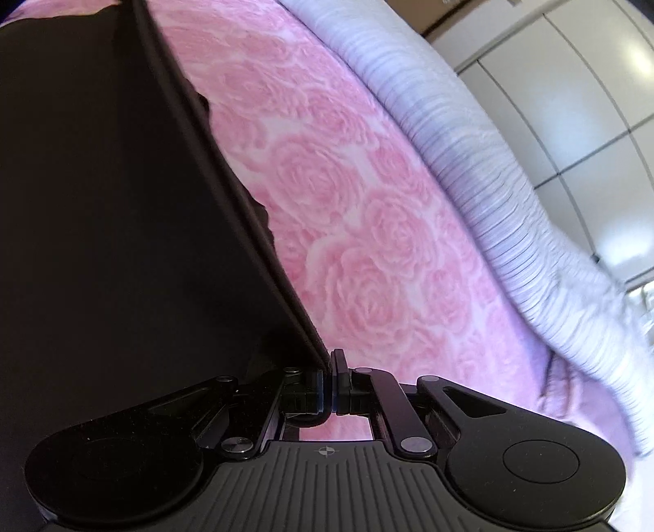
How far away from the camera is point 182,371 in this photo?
15.1 centimetres

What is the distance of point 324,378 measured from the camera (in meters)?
0.11

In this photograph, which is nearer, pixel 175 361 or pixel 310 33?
pixel 175 361

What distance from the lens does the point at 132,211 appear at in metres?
0.14

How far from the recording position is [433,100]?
1.699 feet

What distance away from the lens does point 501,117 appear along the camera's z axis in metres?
1.43

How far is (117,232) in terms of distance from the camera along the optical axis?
0.455 feet

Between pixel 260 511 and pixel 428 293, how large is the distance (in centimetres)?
33.7

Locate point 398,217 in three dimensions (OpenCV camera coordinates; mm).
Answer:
(86, -87, 376)

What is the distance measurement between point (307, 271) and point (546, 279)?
512mm

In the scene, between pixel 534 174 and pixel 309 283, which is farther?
pixel 534 174

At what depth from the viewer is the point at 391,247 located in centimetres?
33.8

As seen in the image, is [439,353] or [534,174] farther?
[534,174]

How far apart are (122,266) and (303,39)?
60.9 centimetres

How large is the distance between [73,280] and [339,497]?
0.17m

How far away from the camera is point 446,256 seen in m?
0.42

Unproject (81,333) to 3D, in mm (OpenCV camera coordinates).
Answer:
(-139, 27, 126)

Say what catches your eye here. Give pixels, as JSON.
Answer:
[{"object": "white wardrobe", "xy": [572, 82]}]
